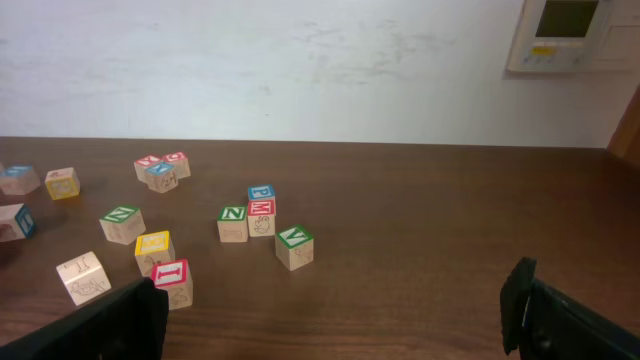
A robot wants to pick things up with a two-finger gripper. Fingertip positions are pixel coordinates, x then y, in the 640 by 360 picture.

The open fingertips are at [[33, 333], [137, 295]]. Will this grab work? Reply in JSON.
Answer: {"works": false, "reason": "misses"}

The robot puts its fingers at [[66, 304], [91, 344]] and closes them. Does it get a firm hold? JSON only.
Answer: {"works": false, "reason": "finger_hits_object"}

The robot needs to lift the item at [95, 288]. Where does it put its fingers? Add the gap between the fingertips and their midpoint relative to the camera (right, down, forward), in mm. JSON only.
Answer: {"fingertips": [[38, 301], [131, 269]], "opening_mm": 75, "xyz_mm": [-216, 99, 303]}

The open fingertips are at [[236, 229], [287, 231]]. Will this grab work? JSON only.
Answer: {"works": false, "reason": "misses"}

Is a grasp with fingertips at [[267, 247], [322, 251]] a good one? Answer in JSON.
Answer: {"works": true}

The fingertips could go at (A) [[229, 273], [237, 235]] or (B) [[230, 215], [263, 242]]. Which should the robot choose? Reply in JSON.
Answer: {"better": "B", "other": "finger_hits_object"}

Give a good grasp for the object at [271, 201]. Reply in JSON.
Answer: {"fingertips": [[215, 222], [284, 214]]}

